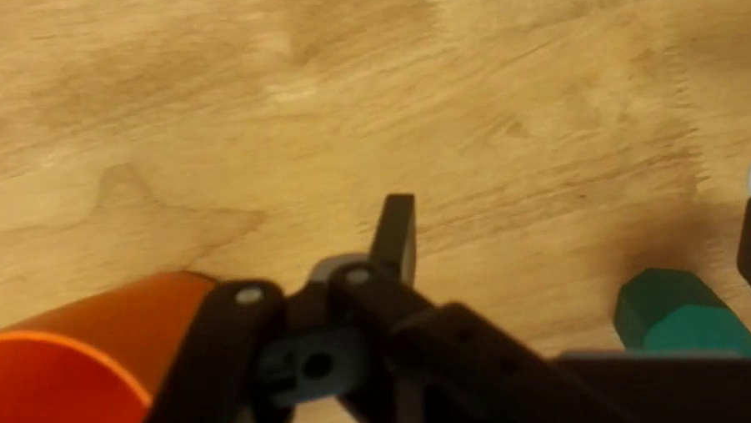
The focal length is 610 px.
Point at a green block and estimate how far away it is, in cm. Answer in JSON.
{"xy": [697, 327], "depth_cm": 20.0}
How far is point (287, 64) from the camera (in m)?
0.233
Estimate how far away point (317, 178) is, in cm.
23.7
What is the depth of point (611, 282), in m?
0.238
